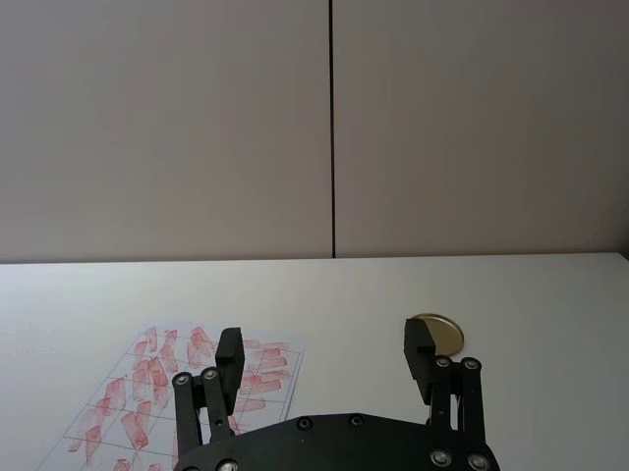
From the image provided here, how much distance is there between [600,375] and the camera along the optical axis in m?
0.39

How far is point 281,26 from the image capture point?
41.8 centimetres

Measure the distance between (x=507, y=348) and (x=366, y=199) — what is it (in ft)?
0.80

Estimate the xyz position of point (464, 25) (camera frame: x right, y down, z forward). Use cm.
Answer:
(15.9, -22.4, 40.5)

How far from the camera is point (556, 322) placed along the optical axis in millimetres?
443

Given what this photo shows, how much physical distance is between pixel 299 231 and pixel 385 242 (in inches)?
4.92

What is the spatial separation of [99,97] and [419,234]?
17.75 inches

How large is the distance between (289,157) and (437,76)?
19.9 cm

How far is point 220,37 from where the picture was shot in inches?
16.86

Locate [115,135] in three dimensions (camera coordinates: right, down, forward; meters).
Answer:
(-0.257, -0.130, 0.498)

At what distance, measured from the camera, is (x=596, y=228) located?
20.48 inches

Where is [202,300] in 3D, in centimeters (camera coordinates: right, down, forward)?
(-14.3, 8.4, 49.9)

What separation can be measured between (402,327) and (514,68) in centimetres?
31.6

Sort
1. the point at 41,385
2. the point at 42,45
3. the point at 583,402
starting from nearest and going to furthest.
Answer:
the point at 583,402
the point at 41,385
the point at 42,45

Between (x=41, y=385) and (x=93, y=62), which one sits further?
(x=93, y=62)

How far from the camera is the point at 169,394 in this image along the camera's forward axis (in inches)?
15.19

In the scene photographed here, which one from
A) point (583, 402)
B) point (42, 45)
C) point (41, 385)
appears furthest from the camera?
point (42, 45)

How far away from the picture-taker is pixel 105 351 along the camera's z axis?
0.43m

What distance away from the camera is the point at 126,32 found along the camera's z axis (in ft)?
1.42

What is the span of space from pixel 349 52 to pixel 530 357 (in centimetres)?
38.4

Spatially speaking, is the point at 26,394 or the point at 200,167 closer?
the point at 26,394

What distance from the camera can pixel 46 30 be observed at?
0.44 metres

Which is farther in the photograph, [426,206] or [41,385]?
[426,206]
